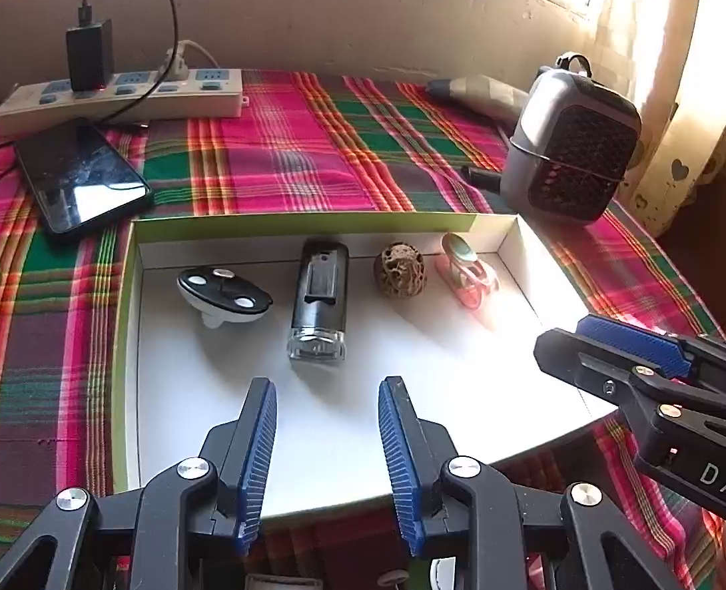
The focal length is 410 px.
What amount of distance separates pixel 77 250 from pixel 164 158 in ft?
0.359

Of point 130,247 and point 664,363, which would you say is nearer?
point 664,363

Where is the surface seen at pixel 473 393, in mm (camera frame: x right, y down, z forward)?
(58, 51, 205)

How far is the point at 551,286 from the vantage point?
9.46 inches

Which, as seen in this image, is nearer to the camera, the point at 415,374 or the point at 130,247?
the point at 130,247

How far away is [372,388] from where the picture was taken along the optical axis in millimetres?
193

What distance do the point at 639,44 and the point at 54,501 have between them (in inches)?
26.08

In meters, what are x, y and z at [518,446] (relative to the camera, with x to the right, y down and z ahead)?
(0.081, 0.077, 0.189)

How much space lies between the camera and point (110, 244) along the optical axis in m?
0.210

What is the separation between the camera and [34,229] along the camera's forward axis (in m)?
0.200

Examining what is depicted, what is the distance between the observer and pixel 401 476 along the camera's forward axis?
0.085m

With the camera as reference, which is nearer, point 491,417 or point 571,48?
point 491,417

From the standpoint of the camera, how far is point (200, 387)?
0.169 metres

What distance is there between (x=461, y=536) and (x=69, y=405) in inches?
6.65

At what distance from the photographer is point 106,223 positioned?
0.707 ft

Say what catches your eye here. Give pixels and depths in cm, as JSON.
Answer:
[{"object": "power strip", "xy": [120, 102], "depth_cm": 29.0}, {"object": "brown wrinkled ball", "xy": [400, 266], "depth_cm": 21.7}, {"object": "phone", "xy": [84, 186], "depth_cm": 22.3}, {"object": "shallow white tray", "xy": [307, 222], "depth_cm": 21.5}, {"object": "pink clip", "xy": [467, 272], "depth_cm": 23.4}, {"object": "black-and-white oval disc", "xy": [224, 295], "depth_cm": 18.0}]

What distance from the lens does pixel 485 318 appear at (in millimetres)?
241

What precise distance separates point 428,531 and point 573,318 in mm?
196
